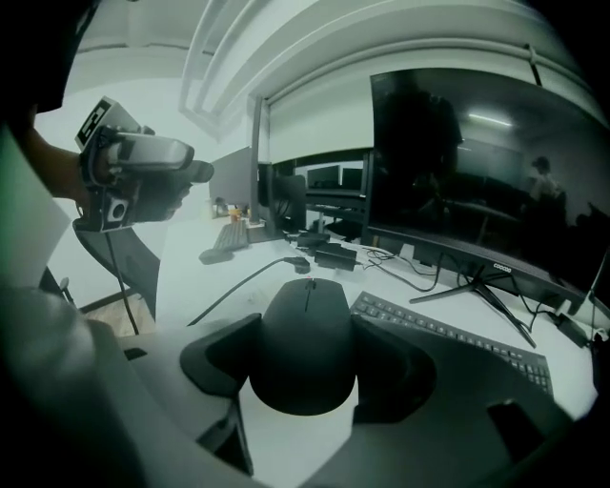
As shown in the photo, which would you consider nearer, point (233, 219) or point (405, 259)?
point (405, 259)

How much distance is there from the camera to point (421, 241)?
0.816 ft

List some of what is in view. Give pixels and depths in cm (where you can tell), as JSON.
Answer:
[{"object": "black mouse", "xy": [306, 342], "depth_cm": 7.8}, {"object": "keyboard", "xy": [449, 333]}]

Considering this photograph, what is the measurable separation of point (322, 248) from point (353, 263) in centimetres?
7.5

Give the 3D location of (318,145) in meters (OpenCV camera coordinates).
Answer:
(0.082, -0.624, 0.801)

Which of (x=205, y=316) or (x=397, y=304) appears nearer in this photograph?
(x=205, y=316)

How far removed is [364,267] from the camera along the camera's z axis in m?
0.37

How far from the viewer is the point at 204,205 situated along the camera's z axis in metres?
1.02

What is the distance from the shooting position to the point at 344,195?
0.87 metres

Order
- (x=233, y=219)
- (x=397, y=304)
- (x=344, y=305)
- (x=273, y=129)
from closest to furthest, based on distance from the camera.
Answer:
(x=344, y=305) < (x=397, y=304) < (x=233, y=219) < (x=273, y=129)

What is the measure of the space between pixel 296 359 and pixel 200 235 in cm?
80.8

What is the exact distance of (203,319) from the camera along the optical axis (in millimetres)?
209

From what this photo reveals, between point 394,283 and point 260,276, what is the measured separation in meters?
0.32

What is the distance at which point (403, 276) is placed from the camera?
1.050 feet

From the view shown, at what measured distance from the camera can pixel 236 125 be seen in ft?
3.43

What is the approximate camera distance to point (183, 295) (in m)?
0.26

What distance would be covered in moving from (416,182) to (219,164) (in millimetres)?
1237

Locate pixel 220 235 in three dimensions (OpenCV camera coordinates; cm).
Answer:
(-39.2, -3.9, 60.8)
